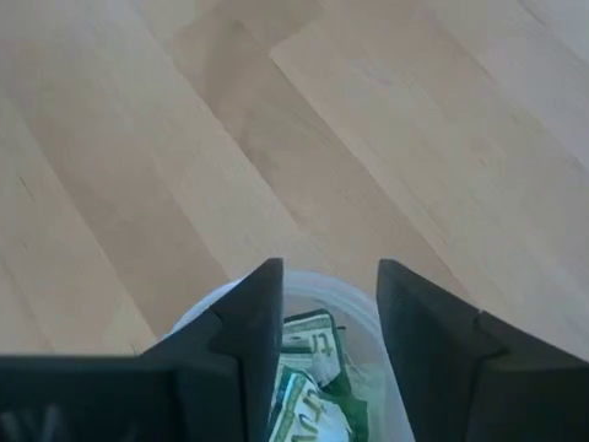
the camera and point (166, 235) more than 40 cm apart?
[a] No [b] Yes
a
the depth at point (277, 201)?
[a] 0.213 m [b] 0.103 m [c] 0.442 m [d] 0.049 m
a
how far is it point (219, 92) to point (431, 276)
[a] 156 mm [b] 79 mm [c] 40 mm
a
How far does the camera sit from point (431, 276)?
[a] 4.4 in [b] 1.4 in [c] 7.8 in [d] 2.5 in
c
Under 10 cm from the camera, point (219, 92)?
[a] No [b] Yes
a
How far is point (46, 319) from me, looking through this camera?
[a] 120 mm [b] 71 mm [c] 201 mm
c
